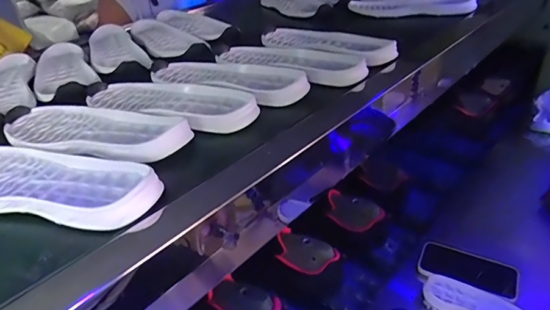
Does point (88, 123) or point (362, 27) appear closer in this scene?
point (88, 123)

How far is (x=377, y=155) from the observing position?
1.096m

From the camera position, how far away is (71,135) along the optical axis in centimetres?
51.6

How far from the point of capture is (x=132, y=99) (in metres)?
0.596

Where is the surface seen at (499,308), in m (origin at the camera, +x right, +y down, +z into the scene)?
(0.350, 0.239, 0.617)

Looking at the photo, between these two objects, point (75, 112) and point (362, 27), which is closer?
point (75, 112)

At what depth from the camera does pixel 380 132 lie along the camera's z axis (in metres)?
1.054

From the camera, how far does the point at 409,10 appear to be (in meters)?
0.875

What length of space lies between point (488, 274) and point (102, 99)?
2.328ft

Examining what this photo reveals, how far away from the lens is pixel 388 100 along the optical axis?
1.378 meters

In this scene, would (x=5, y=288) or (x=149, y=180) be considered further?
(x=149, y=180)

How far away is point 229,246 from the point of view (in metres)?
0.641

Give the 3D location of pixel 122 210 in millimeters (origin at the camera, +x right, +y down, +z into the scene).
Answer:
(-137, 50, 356)

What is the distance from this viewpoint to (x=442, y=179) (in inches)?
41.13

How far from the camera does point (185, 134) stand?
477 millimetres

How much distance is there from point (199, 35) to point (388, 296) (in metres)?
0.626

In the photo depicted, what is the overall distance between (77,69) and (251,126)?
16.20 inches

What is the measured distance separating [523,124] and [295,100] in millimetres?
800

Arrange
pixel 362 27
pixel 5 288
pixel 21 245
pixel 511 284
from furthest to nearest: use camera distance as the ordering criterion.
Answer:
pixel 362 27 → pixel 511 284 → pixel 21 245 → pixel 5 288

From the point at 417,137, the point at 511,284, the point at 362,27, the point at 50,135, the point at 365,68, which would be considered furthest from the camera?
the point at 417,137

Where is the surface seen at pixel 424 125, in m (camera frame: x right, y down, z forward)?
(0.380, -0.075, 1.007)

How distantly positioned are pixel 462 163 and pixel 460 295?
1.432ft

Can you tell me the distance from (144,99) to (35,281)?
32.7 centimetres
